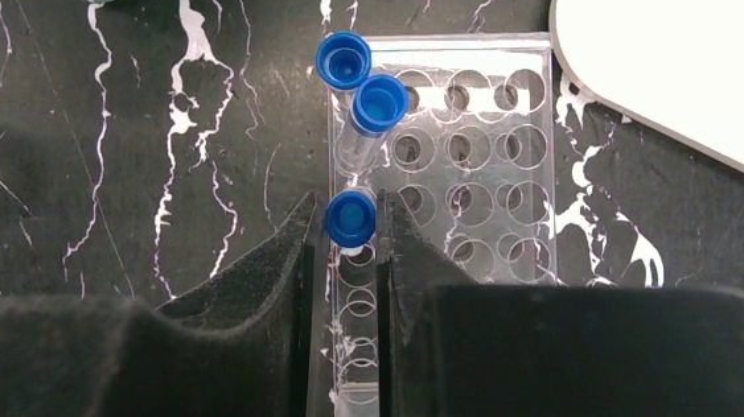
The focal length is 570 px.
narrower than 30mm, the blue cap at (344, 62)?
Yes

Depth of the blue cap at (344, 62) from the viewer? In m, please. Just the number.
0.141

